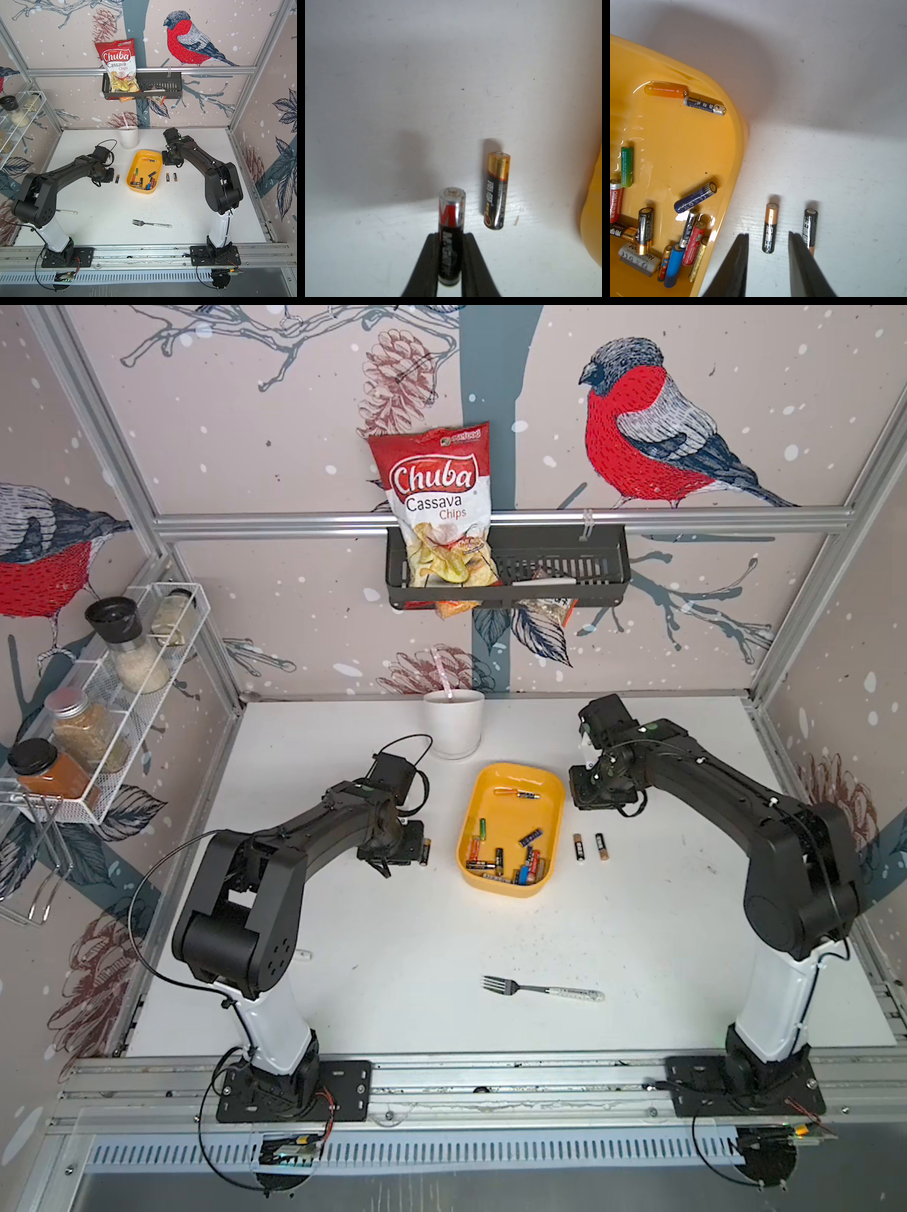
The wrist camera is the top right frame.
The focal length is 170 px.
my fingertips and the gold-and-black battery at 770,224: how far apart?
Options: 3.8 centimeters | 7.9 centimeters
7.9 centimeters
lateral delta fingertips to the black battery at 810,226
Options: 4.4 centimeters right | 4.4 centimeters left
4.4 centimeters right
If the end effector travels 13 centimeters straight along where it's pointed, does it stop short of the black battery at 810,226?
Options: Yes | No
No
